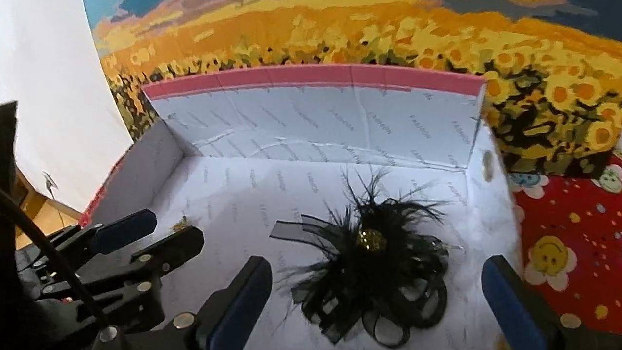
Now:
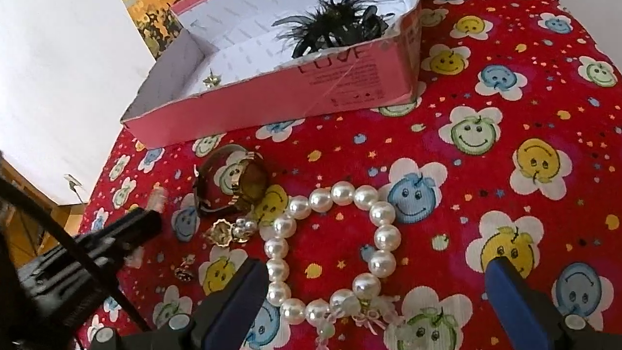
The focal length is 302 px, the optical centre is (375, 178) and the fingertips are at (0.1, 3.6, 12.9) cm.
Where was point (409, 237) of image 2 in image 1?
out of view
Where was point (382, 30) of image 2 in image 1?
[447, 300]
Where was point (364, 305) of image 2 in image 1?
out of view
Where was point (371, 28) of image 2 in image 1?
[430, 295]
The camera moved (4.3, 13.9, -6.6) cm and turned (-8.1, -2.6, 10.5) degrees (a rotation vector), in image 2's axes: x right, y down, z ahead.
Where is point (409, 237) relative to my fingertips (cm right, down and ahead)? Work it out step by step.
Same point in image 1: out of view, so can't triangulate
Depth by eye: about 14.9 cm
Right of the camera = (x - centre x) * depth / focal length = (409 - 375) * 14.9 / 302 = 1.7 cm
Down from the camera = (y - centre y) * depth / focal length = (237 - 178) * 14.9 / 302 = 2.9 cm
From the fingertips = (right, down, depth) - fingertips = (1.7, 2.9, 14.9) - (0.1, 3.6, 12.9) = (1.6, -0.7, 2.0) cm
Would closing now pinch that exact spot? no
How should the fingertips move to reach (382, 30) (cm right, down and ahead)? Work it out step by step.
Same point in image 1: (447, 300)
Lens distortion: too large to triangulate
Depth by eye: about 20.0 cm
Right of the camera: about 0.5 cm
Down from the camera: about -10.7 cm
From the fingertips = (right, down, depth) - fingertips = (0.5, -10.7, 20.0) - (0.1, 3.6, 12.9) = (0.4, -14.3, 7.1) cm
Would closing now pinch that exact spot? no
